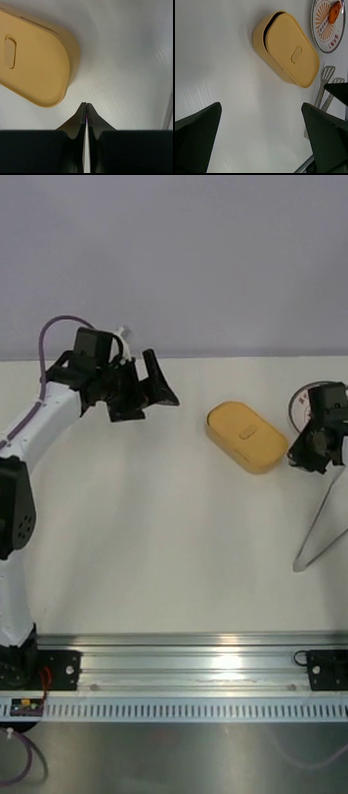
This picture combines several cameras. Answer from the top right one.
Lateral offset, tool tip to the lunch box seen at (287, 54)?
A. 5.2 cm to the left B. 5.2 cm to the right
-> B
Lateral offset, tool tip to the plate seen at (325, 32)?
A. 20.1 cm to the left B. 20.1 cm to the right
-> B
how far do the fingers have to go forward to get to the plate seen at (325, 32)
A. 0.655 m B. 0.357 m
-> B
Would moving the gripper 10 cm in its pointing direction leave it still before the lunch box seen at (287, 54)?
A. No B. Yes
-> B
